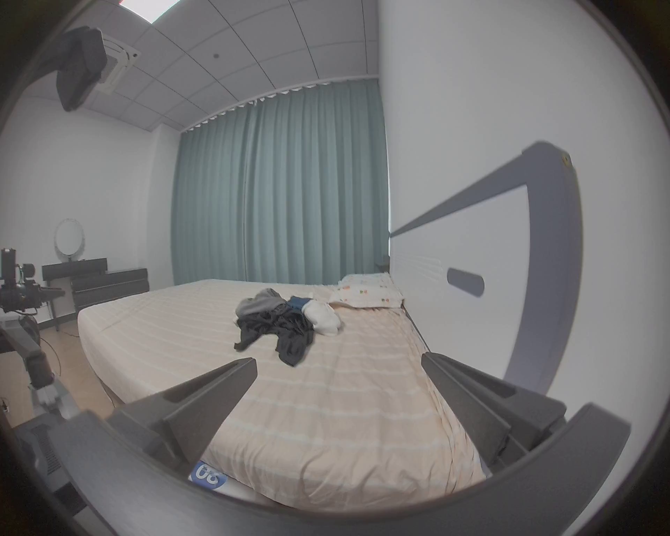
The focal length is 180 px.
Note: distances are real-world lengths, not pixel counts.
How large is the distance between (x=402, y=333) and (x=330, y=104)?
2.503m

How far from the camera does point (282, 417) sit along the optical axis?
0.300 metres

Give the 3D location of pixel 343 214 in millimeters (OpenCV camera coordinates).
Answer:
(99, -574, 1891)

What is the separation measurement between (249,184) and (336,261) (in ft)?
4.770

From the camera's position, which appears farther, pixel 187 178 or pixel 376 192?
pixel 187 178

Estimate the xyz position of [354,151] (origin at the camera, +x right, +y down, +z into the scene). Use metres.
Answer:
(0.225, -1.279, 1.781)

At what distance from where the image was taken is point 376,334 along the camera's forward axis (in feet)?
2.255

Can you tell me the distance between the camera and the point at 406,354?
0.533 m

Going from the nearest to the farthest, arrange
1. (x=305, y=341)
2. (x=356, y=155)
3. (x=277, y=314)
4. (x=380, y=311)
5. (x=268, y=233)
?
(x=305, y=341)
(x=277, y=314)
(x=380, y=311)
(x=356, y=155)
(x=268, y=233)

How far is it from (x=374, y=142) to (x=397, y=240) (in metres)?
1.313

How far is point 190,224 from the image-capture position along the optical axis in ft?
7.410

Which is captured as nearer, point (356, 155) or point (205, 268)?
point (356, 155)

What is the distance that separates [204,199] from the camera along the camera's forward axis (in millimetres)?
2165

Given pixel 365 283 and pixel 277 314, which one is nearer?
pixel 277 314

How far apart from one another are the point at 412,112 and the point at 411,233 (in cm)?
54.7

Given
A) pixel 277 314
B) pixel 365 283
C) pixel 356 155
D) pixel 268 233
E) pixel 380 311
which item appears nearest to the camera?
pixel 277 314

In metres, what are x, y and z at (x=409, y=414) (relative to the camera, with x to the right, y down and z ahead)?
(0.154, 0.301, 0.294)

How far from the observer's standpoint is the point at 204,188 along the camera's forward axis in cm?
214.5

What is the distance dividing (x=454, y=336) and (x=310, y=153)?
2167 millimetres

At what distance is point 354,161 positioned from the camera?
70.75 inches

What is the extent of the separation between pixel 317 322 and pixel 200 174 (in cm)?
290.8

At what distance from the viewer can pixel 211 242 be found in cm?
221.5

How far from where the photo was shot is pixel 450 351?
35.8 centimetres
